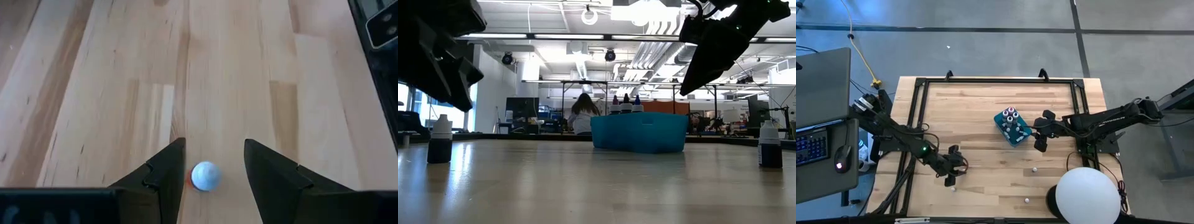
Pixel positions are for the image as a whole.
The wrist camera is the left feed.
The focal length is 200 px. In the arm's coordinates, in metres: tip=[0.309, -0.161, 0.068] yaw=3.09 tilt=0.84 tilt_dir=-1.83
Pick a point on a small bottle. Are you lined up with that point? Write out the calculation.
Small bottle: at (205, 174)
Going straight down, the gripper lands at: (208, 158)
Offset right in the picture ≈ -0.003 m
Offset up in the picture ≈ -0.011 m
Picture right, in the arm's axes = (cos(yaw), sin(yaw)) = (cos(3.09), sin(3.09)) = (-0.999, 0.052)
Picture up, in the arm's axes = (-sin(yaw), cos(yaw)) = (-0.052, -0.999)
Move = offset right × picture right + offset up × picture up = -0.003 × (-0.999, 0.052) + (-0.011) × (-0.052, -0.999) = (0.004, 0.011) m
New position = tip + move = (0.309, -0.161) + (0.004, 0.011) = (0.313, -0.150) m
Length of the move = √(0.004² + 0.011²) = 0.012 m
Lined up (within 0.02 m)? 0.012 < 0.02, so yes
